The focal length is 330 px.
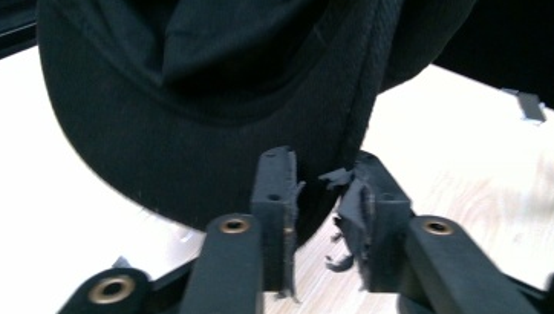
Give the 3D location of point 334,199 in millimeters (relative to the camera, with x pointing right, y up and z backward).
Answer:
(18, -14, -104)

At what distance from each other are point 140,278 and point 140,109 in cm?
12.6

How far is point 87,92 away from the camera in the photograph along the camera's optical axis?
17.5 centimetres

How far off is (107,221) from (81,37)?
0.509 ft

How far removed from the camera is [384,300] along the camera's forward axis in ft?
0.75

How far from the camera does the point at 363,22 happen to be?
0.265ft

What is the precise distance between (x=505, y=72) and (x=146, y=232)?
0.48 meters

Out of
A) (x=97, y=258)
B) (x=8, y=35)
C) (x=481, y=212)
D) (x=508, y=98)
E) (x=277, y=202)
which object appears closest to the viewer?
(x=277, y=202)

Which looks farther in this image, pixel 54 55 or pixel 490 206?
pixel 490 206

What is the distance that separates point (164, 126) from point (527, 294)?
0.510 ft

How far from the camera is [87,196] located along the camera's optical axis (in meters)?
0.29

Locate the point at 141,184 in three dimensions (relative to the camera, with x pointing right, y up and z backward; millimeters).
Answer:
(-70, -14, -176)

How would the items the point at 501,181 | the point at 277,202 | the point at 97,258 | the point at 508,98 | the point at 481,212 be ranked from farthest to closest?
the point at 508,98, the point at 501,181, the point at 481,212, the point at 97,258, the point at 277,202

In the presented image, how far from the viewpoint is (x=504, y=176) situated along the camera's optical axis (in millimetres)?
305

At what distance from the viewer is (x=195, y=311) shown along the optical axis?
5.1cm

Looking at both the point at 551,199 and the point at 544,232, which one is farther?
the point at 551,199

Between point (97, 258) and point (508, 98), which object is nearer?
point (97, 258)

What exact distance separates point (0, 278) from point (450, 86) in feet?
1.55

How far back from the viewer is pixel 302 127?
11.1cm

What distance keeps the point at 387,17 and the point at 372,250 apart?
0.06 metres

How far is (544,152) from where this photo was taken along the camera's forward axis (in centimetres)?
32.7

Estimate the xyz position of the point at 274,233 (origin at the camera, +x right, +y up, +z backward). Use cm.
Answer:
(0.0, -1.8, -8.0)

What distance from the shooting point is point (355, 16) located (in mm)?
83
